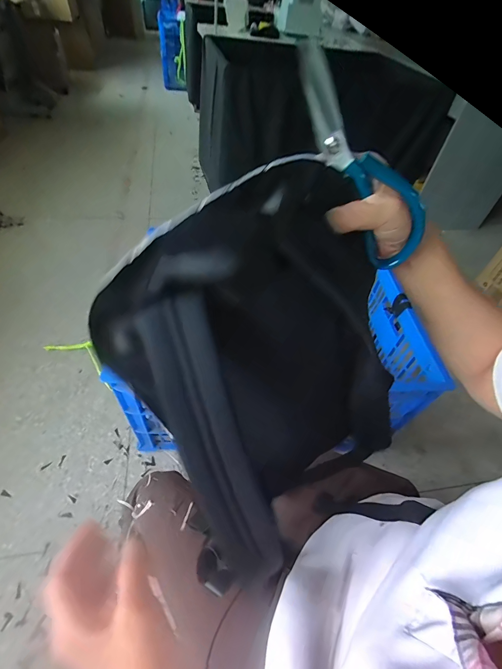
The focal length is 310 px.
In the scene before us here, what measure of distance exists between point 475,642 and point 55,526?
3.377 feet

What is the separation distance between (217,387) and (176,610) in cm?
40.0

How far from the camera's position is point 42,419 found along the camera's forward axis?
1.043 metres

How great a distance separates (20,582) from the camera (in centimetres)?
79.5

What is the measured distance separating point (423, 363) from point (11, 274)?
1.949m

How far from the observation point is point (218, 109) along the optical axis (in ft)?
5.523

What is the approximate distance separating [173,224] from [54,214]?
2.108 meters

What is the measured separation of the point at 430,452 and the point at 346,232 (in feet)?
3.588

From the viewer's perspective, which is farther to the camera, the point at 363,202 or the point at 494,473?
the point at 494,473

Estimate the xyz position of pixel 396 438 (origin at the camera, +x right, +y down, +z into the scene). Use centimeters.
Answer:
(51.5, 36.8, 111.5)

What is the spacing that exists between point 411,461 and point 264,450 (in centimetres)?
95.9

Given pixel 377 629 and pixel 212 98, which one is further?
pixel 212 98

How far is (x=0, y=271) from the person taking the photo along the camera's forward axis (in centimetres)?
163.5

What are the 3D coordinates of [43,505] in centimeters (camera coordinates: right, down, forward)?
(-59.1, 48.6, 89.7)

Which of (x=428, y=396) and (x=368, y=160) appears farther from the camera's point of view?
(x=428, y=396)

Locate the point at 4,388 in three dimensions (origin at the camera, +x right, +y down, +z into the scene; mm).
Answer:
(-931, 203, 1190)

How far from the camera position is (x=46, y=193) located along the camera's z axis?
2004 mm

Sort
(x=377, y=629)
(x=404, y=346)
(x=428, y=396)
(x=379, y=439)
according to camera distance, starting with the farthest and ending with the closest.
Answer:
(x=404, y=346)
(x=428, y=396)
(x=379, y=439)
(x=377, y=629)

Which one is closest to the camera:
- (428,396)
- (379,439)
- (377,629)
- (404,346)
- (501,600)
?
(501,600)

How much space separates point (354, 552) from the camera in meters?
0.336

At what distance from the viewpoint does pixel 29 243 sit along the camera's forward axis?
1.798m

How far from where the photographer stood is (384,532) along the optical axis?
33.7 cm

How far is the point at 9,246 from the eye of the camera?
171.1 cm
